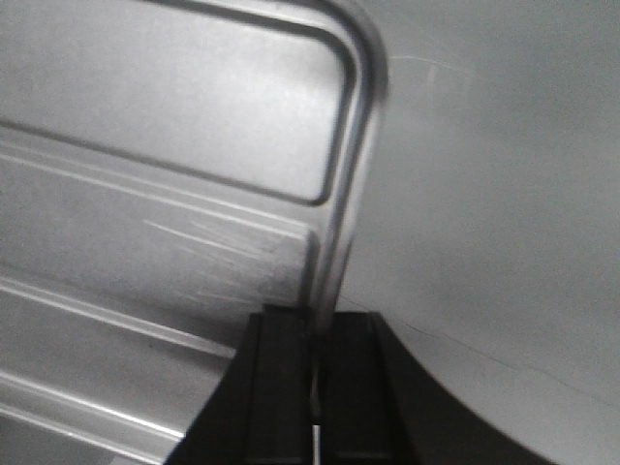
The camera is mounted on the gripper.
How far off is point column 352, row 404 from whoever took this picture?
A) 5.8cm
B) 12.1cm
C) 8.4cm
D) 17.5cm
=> C
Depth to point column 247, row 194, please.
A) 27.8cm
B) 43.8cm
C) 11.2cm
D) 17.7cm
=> C
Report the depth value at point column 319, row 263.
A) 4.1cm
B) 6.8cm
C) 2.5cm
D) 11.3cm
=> D
